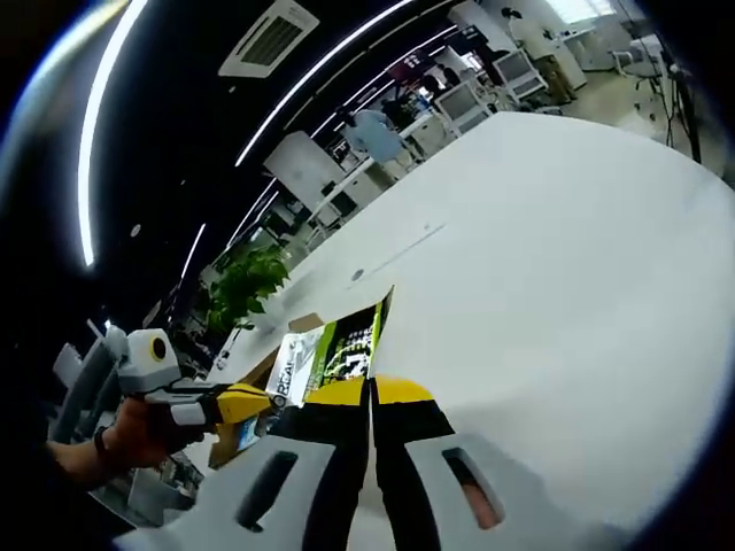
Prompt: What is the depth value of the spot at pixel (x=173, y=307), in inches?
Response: 179.6

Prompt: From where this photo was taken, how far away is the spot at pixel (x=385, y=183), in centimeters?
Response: 323.2

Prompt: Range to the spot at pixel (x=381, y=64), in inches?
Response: 153.6

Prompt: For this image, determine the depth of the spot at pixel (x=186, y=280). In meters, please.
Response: 4.775

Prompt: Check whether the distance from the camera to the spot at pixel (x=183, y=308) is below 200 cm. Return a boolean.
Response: false

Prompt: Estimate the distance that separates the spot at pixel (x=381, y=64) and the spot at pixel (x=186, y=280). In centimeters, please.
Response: 684.1

